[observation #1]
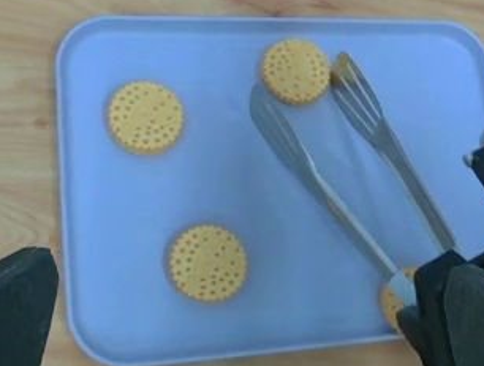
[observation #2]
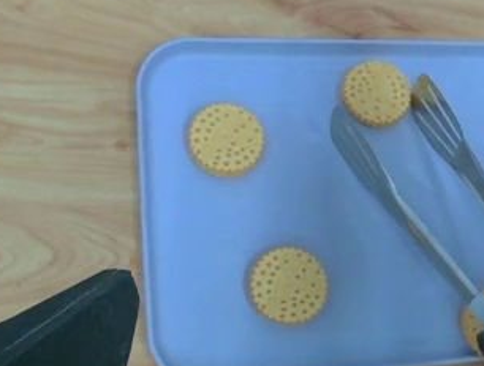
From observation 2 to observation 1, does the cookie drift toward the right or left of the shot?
Left.
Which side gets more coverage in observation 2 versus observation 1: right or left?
Left.
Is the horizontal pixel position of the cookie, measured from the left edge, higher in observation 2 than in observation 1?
Yes.
